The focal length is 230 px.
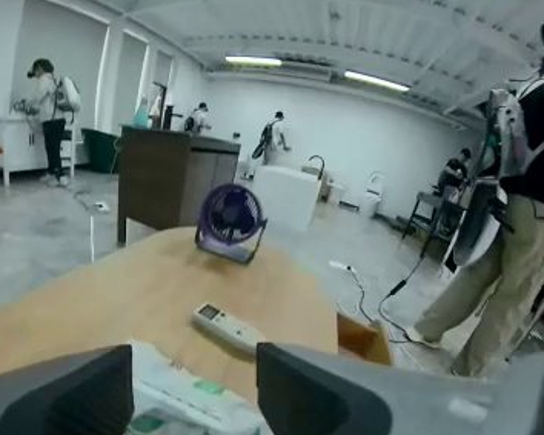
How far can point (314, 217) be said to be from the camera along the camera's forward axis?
134.85 inches

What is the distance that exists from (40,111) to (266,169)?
101.86 inches

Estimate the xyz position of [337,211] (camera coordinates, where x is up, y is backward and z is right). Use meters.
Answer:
(0.119, -4.521, 1.227)

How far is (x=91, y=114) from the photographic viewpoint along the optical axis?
2.752 m

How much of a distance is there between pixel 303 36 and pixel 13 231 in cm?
467.6

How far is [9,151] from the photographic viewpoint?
1.364 meters

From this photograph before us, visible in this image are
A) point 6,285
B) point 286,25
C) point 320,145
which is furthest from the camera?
point 320,145

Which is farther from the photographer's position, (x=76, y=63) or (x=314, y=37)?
(x=314, y=37)

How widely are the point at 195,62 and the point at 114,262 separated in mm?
5874

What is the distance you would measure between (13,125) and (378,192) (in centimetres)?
616.8

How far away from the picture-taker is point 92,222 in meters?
1.353

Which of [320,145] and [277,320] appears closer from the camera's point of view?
[277,320]

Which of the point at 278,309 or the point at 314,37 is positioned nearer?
the point at 278,309

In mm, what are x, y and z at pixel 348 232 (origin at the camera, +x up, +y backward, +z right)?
(-196, -3192, 1016)

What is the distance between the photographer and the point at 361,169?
5088 mm

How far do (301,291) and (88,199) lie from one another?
215.6 centimetres

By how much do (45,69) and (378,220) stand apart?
5.919m

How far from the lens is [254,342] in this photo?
0.315 metres

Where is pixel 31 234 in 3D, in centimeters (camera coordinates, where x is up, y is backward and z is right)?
(-8.7, -92.6, -146.5)

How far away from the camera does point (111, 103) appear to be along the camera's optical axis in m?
2.975

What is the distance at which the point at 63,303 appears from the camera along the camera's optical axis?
0.811 feet

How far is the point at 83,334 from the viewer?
22.1cm

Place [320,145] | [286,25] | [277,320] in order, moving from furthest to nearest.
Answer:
[320,145] → [286,25] → [277,320]
